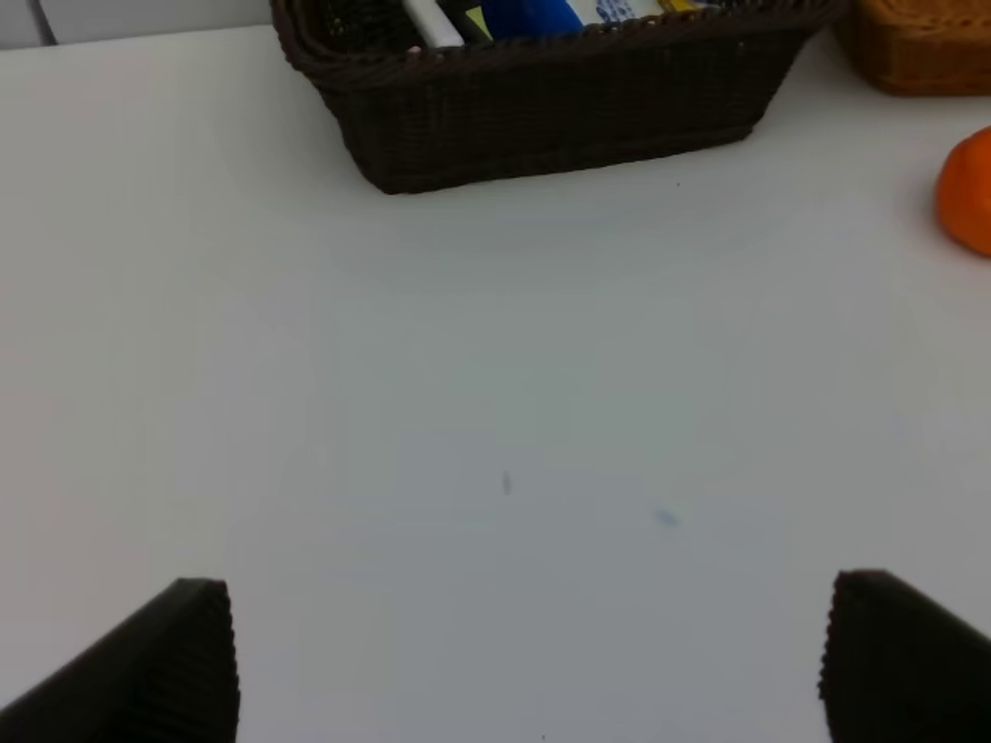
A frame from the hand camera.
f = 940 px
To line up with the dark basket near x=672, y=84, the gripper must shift right.
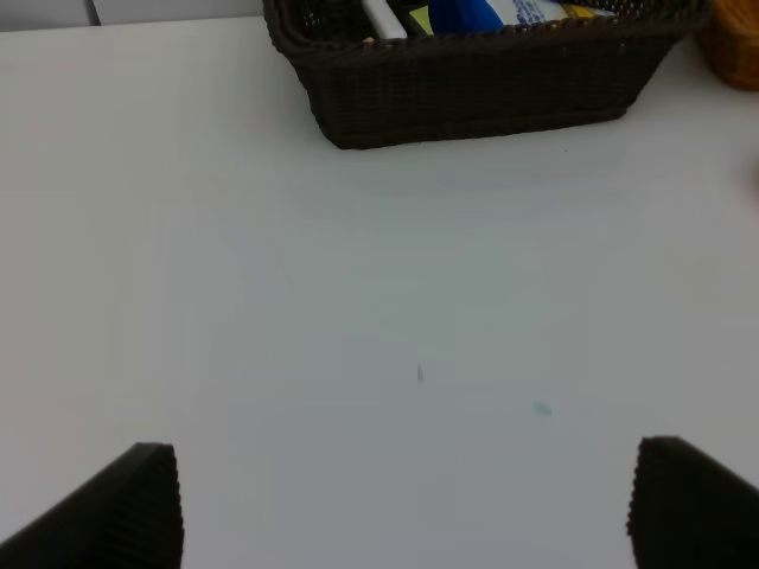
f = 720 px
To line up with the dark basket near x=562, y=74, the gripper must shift right.
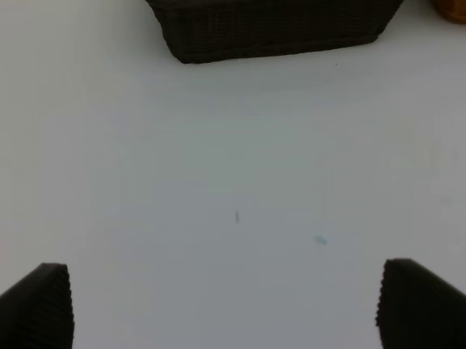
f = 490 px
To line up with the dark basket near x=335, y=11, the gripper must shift right.
